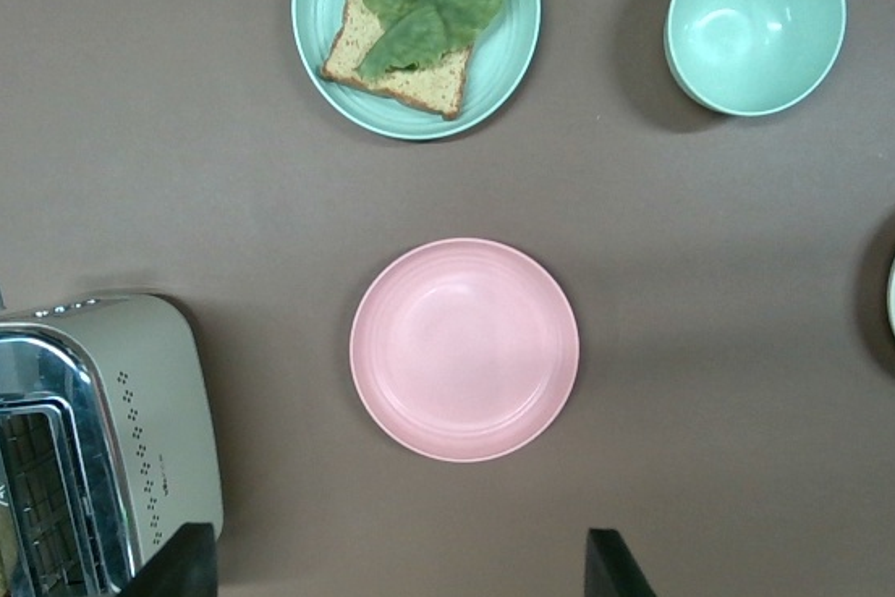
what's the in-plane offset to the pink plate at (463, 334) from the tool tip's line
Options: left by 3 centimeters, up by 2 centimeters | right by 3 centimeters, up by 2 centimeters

right by 3 centimeters, up by 2 centimeters

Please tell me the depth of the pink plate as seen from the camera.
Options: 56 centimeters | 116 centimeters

56 centimeters

